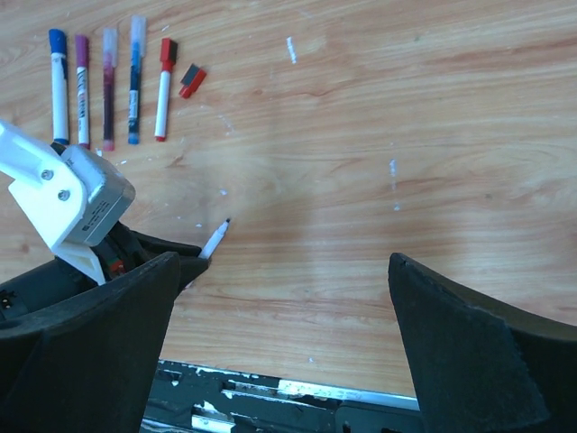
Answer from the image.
need distance pixel [546, 60] to pixel [531, 355]
I need it in cm. Leave out the unit. Answer: 26.2
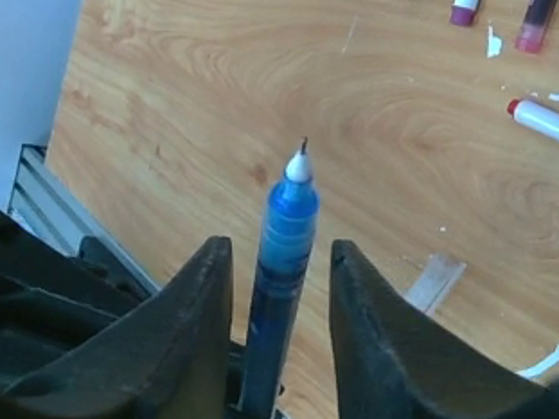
need distance pixel [523, 256] to pixel [324, 178]
I need it in cm. Leave out the unit. Answer: 12.8
